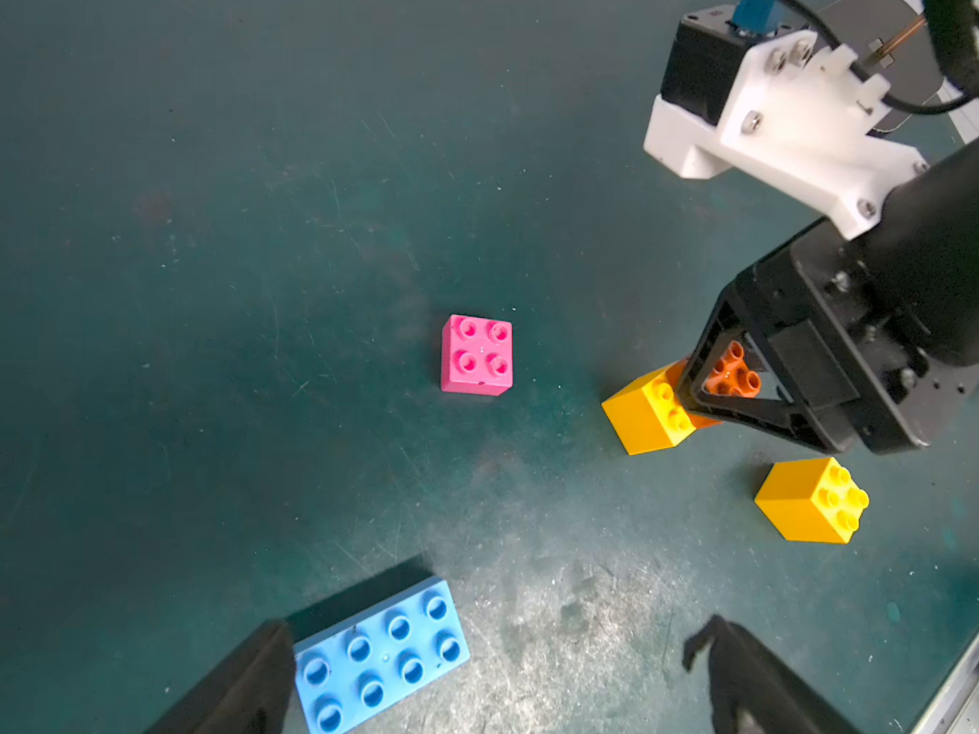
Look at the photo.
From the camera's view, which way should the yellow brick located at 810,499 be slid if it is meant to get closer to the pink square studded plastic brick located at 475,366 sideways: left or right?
Left
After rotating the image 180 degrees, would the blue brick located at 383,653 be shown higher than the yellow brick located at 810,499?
Yes
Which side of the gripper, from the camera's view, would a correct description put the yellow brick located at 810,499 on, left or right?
Right
